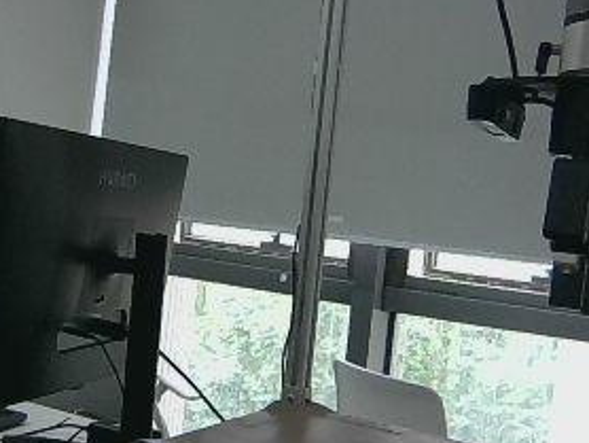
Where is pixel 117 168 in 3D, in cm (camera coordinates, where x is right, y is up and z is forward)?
(-22.8, 6.8, 125.5)

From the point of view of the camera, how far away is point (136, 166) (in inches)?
51.58

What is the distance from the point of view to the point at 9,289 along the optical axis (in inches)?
41.29

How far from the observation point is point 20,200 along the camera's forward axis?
1.044 m

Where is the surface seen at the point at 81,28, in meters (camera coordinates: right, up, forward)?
(-0.642, 0.583, 2.903)

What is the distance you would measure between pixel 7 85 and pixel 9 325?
170.3 centimetres

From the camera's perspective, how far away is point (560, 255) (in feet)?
2.342

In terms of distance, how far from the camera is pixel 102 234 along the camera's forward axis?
1.240 meters

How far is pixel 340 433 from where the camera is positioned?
128.2cm

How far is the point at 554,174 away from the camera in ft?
2.350

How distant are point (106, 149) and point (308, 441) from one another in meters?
0.437

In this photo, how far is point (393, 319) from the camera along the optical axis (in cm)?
293.0

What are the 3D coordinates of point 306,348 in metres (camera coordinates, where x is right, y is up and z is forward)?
(0.015, -0.182, 1.431)

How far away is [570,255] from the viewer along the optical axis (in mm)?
711
